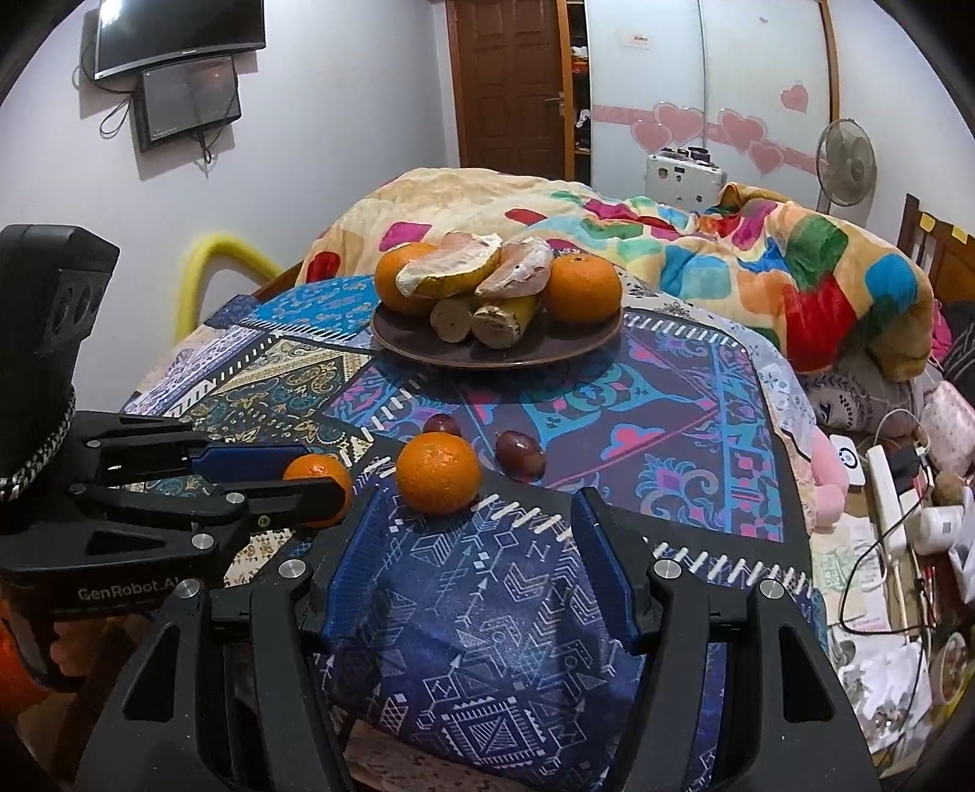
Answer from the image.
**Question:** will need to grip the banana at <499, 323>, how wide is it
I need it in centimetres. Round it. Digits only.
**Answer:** 4

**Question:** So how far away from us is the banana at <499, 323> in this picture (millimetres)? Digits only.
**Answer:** 233

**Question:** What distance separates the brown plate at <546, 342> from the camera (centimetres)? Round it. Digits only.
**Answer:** 26

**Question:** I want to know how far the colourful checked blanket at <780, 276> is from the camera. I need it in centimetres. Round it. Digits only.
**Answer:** 43

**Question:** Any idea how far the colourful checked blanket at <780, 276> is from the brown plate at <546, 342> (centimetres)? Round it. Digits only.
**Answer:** 50

